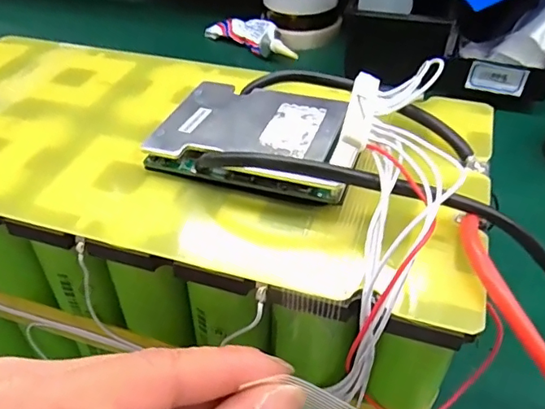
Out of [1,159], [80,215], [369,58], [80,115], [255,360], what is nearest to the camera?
[255,360]

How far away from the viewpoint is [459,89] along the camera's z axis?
51.9cm

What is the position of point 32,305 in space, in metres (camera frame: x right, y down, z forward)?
(-0.110, 0.047, 0.227)

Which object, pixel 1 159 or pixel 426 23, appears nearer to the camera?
pixel 1 159

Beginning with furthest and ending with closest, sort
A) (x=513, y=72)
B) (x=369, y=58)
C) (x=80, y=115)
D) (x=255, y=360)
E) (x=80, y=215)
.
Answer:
(x=369, y=58), (x=513, y=72), (x=80, y=115), (x=80, y=215), (x=255, y=360)

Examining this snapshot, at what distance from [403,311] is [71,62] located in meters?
0.23

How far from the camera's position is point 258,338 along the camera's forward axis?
197 millimetres

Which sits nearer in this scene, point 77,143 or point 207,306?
point 207,306

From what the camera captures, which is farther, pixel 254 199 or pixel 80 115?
pixel 80 115

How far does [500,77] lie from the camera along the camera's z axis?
499 millimetres

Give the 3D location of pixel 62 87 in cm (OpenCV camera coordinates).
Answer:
(-10.8, -5.9, 26.3)

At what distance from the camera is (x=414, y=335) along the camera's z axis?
0.503 ft

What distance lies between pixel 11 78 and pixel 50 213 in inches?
4.76

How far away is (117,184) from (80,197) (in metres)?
0.01

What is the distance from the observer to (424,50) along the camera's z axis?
52.3cm

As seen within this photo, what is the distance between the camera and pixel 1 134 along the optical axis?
9.01 inches

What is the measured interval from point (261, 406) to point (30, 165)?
0.14m

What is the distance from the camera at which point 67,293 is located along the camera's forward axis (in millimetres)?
209

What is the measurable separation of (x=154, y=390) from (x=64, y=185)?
101mm

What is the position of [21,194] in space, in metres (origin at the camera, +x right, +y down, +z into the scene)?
(-0.098, -0.003, 0.195)

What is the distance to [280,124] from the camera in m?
0.21

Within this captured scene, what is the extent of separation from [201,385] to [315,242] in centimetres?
6.2

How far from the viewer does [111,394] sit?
127 mm
